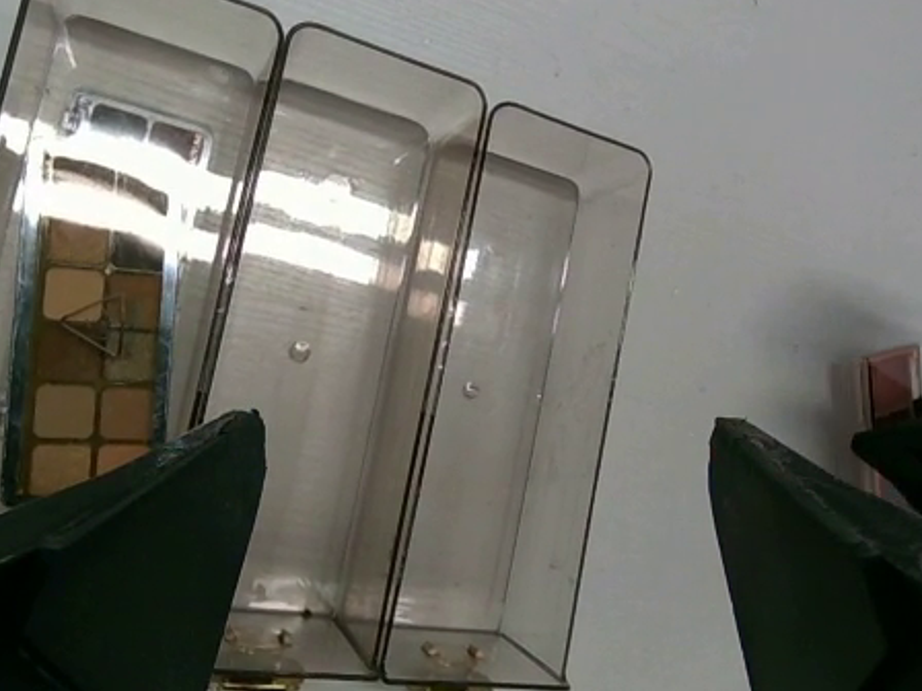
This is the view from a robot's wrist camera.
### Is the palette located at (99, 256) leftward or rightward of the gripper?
Going by the photo, left.

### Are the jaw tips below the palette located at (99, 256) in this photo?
Yes.

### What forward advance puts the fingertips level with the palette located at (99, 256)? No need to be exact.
The palette located at (99, 256) is 13 centimetres ahead.

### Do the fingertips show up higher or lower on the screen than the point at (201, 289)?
The fingertips are lower in the image.

